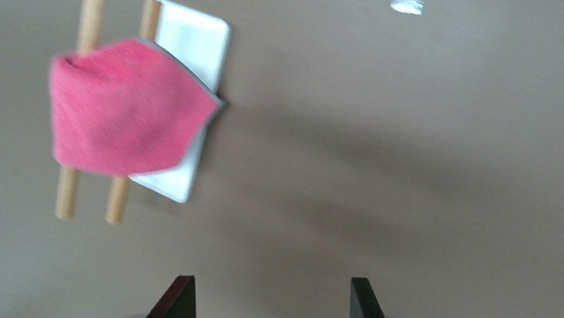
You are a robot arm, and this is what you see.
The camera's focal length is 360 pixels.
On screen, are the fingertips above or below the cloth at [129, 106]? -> below
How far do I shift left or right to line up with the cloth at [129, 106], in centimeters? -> 14.3 cm to the left
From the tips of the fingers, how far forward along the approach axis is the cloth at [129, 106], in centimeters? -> 17.6 cm
